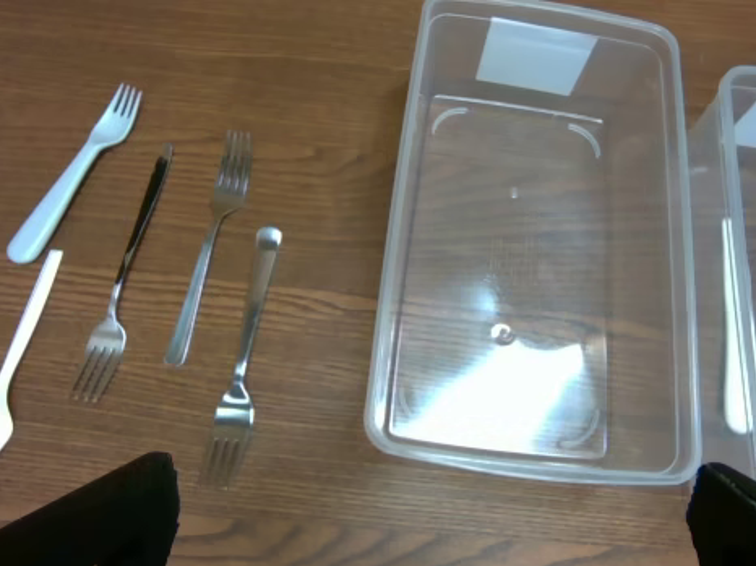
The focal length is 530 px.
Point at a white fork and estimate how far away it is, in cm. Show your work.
Location: (112, 128)
Edges: (17, 262), (137, 90)
Span in pixels = sqrt((137 - 17)**2 + (262 - 90)**2) = 210 px
Actual span ~ 16.2 cm
Distance = focal length * actual span / span in pixels = 530 * 16.2 / 210 = 40.9 cm
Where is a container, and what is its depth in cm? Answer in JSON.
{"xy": [534, 375], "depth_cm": 38.9}
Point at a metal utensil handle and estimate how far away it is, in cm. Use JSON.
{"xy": [266, 242], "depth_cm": 39.9}
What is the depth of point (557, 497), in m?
0.36
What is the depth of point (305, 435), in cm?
35.8
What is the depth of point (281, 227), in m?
0.40
